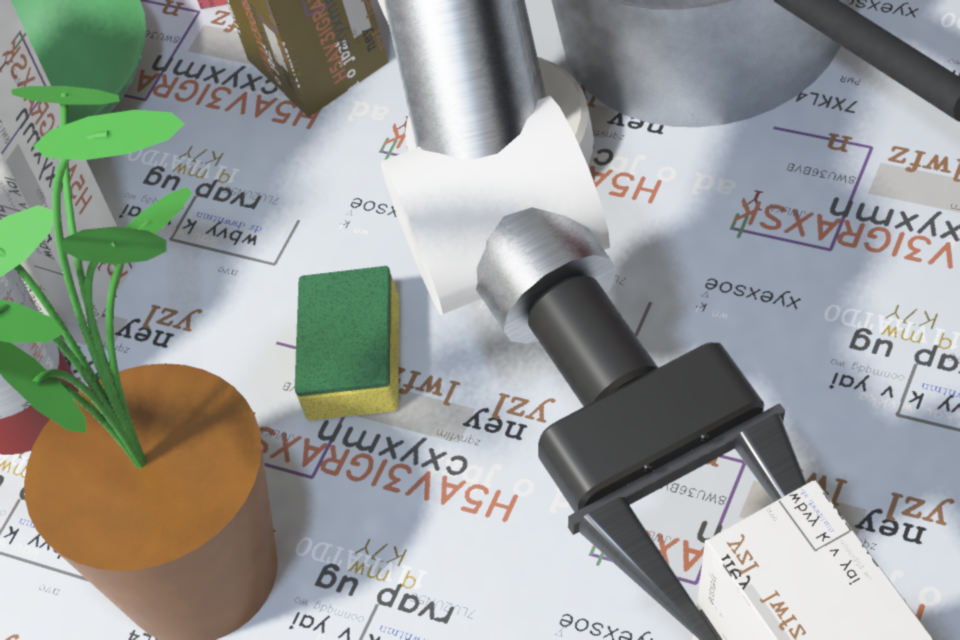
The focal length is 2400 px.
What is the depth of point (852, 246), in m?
1.481
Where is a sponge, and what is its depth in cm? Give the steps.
Location: (347, 343)
Edges: (346, 270), (346, 416)
Size in the image = 416 - 270 = 146 px
Actual size ≈ 9.4 cm
Distance = focal length · actual size / size in the image = 2400 · 9.4 / 146 = 154.5 cm
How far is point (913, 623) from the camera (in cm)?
110.2
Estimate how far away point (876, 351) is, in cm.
143.3
